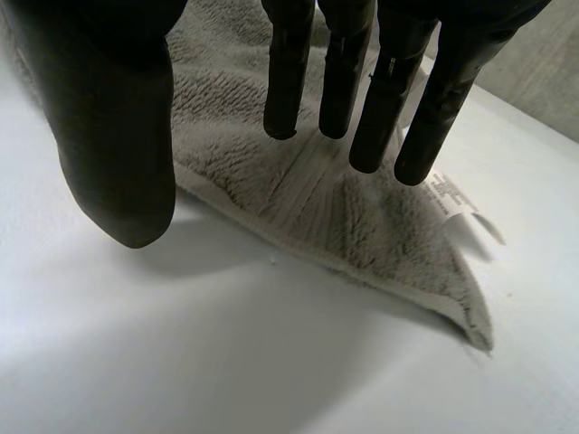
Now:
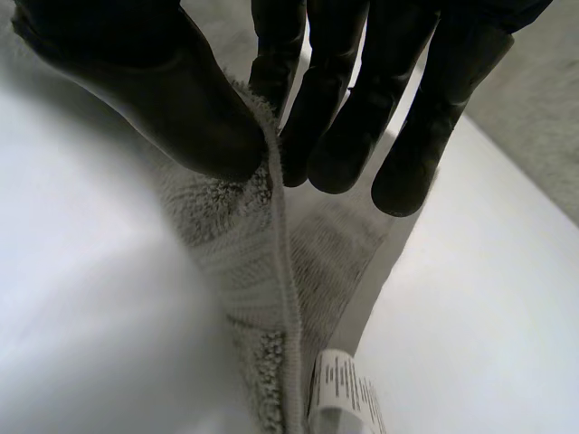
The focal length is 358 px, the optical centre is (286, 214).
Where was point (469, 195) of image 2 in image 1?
[571, 196]
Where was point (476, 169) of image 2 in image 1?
[566, 168]
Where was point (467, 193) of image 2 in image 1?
[567, 194]
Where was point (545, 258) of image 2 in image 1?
out of view
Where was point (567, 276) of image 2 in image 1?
out of view
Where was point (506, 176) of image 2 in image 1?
out of view
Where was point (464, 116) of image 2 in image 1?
[529, 116]
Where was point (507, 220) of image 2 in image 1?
out of view
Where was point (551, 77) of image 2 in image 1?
out of view
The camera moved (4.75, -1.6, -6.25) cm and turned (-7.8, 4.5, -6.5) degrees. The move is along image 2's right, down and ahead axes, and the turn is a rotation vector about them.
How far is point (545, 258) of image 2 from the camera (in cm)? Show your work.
Match in image 1: out of view, so can't triangulate
Estimated depth ≈ 46.8 cm
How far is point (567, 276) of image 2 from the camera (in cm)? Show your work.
Match in image 1: out of view, so can't triangulate
Estimated depth ≈ 46.2 cm
